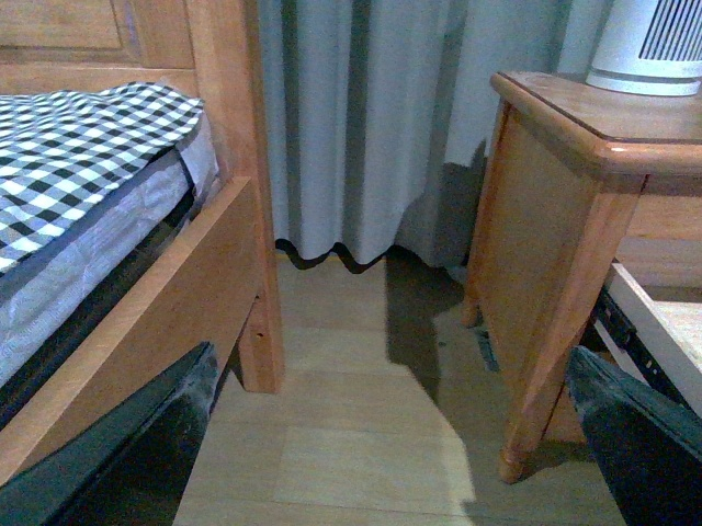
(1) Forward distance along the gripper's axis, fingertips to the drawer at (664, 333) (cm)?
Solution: 18.5
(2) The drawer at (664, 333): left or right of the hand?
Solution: right
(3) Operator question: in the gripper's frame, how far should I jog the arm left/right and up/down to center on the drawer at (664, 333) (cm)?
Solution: 23.1 right / 13.9 down
